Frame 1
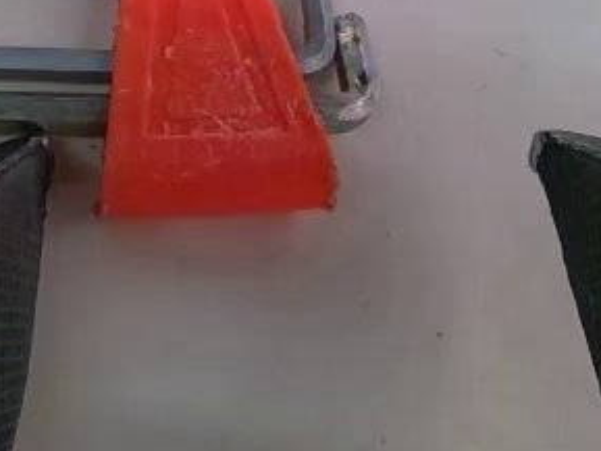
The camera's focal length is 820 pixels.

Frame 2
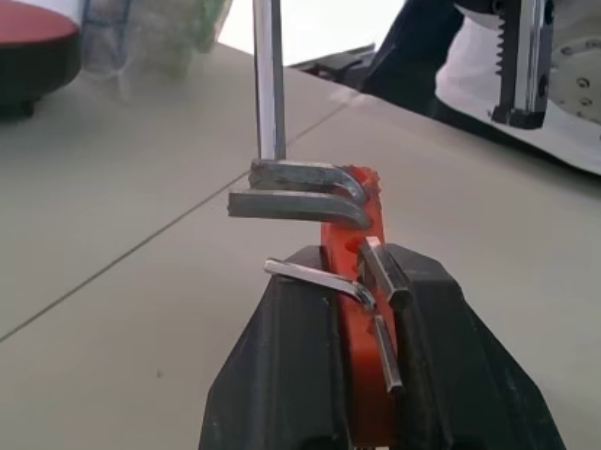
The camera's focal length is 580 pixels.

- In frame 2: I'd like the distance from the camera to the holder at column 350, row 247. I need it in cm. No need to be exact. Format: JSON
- {"result_cm": 9}
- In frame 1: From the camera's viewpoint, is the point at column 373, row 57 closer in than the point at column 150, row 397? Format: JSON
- {"result": false}
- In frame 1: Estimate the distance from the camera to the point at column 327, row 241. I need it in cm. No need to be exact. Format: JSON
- {"result_cm": 11}
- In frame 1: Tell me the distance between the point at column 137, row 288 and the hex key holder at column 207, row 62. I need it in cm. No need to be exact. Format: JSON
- {"result_cm": 3}
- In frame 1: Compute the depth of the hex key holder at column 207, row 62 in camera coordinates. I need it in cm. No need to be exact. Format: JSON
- {"result_cm": 10}
